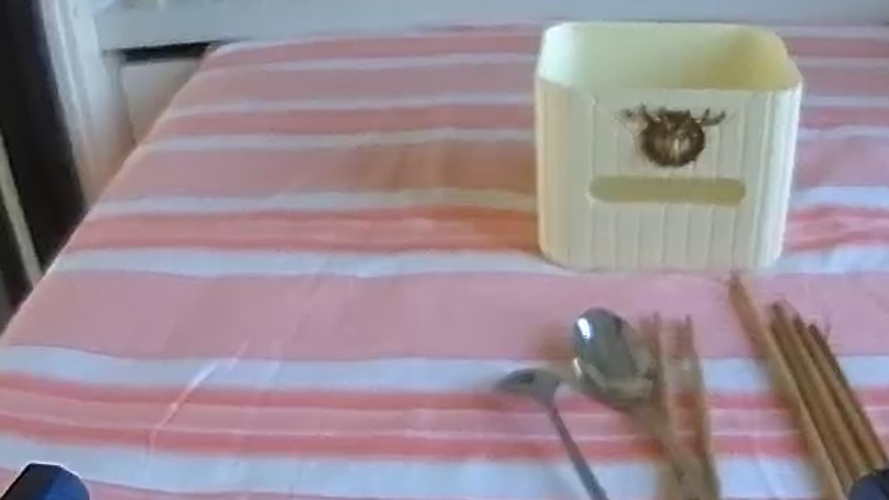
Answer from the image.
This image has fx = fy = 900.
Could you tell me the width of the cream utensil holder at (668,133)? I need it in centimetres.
15.6 cm
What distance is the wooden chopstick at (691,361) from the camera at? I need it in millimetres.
478 mm, roughly.
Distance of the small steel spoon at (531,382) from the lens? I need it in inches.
It's about 18.6 in away.
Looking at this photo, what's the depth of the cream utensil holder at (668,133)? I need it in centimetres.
It's roughly 51.2 cm from the lens.
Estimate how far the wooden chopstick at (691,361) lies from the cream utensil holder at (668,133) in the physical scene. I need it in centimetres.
Straight line: 13.3 cm.
